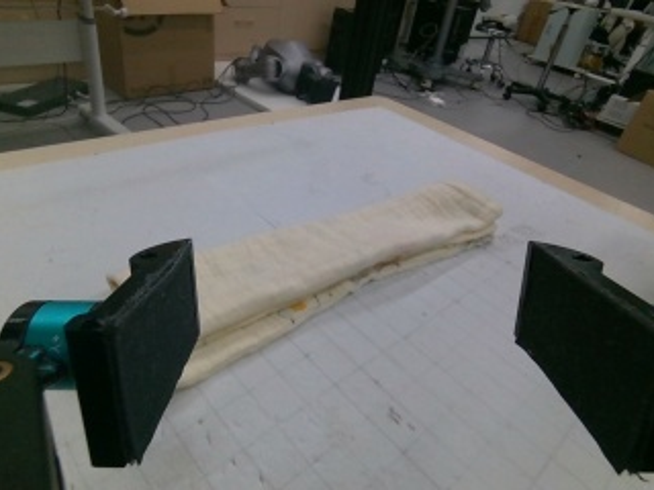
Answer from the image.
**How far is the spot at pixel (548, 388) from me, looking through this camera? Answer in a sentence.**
The estimated depth of the spot at pixel (548, 388) from the camera is 25.8 centimeters.

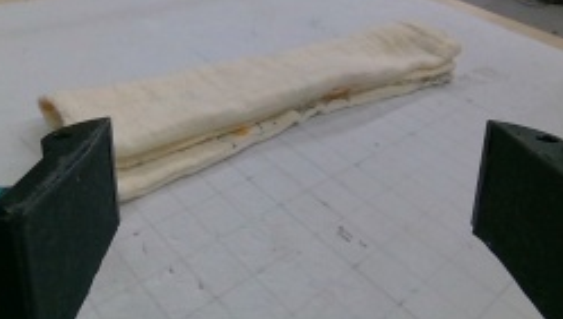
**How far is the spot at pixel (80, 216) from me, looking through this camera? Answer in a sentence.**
The estimated depth of the spot at pixel (80, 216) from the camera is 8.1 centimeters.

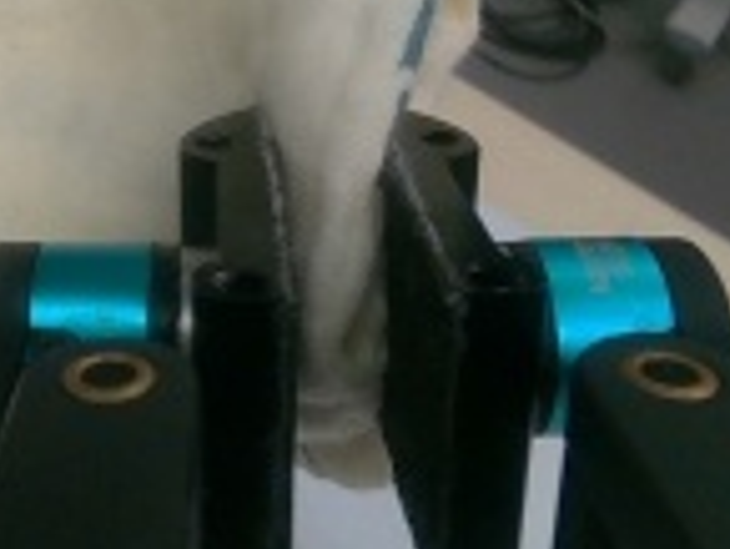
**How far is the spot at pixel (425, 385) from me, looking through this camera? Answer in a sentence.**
The estimated depth of the spot at pixel (425, 385) from the camera is 8.4 centimeters.

